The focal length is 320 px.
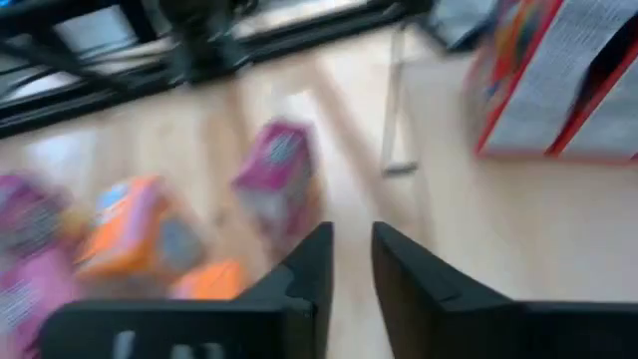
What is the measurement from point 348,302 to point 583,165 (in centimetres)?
21.1

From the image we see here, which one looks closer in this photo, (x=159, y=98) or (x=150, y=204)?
(x=150, y=204)

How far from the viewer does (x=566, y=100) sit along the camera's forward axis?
156mm

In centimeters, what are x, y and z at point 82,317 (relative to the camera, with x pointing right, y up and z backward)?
(-2.5, -1.4, -3.3)

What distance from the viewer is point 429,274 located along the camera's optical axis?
0.223 ft

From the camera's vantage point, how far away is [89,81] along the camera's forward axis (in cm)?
50.2

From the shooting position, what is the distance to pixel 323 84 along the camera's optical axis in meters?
0.506

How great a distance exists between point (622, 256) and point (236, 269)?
0.201 m

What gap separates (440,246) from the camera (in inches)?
6.45

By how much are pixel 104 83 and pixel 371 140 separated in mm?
436

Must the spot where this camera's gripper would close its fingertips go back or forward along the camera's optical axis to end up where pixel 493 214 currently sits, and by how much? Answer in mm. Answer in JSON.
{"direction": "forward", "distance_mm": 61}

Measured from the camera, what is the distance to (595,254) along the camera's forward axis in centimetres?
15.1

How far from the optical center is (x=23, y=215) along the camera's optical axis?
0.265 m

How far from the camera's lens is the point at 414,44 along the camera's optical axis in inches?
21.42

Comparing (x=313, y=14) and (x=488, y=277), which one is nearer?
(x=488, y=277)

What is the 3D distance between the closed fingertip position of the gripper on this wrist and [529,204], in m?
0.119

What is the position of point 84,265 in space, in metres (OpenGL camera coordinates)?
(-0.167, -0.059, -0.222)

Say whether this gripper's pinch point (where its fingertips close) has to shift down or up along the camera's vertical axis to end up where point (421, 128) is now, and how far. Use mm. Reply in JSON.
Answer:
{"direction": "up", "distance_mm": 54}

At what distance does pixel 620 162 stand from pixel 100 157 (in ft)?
1.838

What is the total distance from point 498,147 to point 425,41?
16.65 inches

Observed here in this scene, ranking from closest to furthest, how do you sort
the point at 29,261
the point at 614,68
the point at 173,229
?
the point at 614,68
the point at 29,261
the point at 173,229

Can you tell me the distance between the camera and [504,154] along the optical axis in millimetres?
194

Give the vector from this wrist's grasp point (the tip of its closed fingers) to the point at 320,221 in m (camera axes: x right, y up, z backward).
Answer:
(-0.013, -0.026, -0.242)

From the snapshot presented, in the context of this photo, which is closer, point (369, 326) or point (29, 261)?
point (29, 261)

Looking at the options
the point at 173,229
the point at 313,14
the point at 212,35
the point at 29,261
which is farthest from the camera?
the point at 313,14

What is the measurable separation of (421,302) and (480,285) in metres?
0.013

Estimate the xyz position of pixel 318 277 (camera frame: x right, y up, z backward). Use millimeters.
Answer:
(-1, -20, -67)
